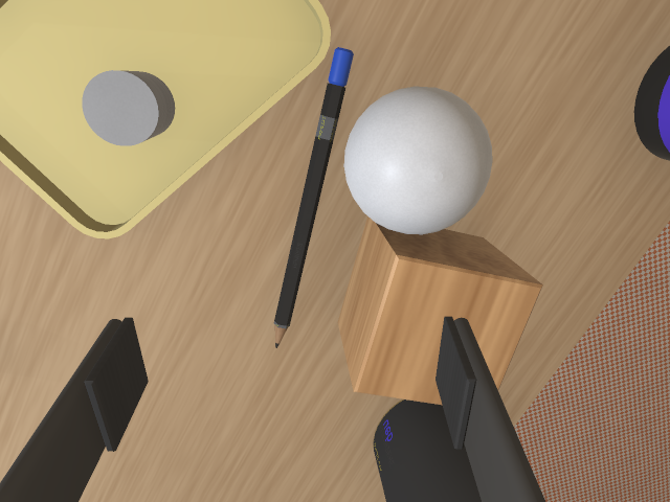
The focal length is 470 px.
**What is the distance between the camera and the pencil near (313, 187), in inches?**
8.1 in

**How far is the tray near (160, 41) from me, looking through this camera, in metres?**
0.185 m

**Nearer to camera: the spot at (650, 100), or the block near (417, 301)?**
The block near (417, 301)

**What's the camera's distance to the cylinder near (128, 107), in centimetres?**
16.6 cm

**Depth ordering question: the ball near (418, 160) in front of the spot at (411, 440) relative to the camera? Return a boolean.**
True

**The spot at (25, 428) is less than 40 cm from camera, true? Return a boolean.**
True

